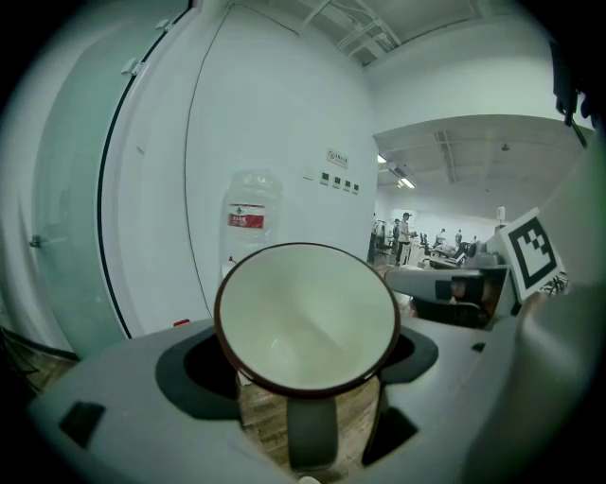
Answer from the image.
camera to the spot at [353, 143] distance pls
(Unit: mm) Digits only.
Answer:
1170
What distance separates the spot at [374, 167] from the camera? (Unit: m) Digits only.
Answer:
1.413
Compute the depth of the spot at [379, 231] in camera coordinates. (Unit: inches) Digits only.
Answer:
187.8
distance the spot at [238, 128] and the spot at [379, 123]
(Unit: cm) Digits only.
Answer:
151.7
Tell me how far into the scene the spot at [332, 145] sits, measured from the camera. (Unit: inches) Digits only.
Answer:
41.2
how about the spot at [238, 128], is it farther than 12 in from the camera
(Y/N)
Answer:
Y
